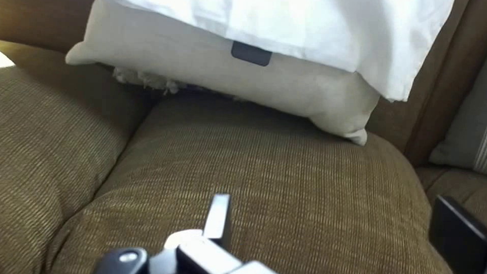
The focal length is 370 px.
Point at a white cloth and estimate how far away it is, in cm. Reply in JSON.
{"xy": [297, 15], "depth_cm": 43.3}
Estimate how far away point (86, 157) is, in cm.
51.2
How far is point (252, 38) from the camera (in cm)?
44.0
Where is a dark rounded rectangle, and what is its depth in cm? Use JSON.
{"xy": [251, 54], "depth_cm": 42.6}
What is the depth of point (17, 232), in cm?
40.7
